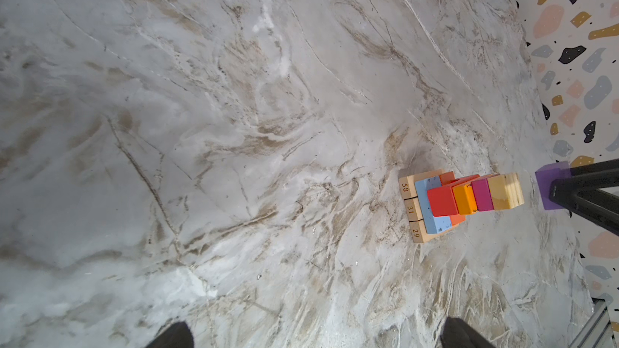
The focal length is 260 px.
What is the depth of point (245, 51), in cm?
24.3
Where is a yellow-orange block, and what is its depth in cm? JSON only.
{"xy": [463, 192], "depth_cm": 26.0}
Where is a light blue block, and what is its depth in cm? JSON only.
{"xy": [437, 225], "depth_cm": 29.6}
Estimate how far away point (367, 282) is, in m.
0.271
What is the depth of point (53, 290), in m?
0.156
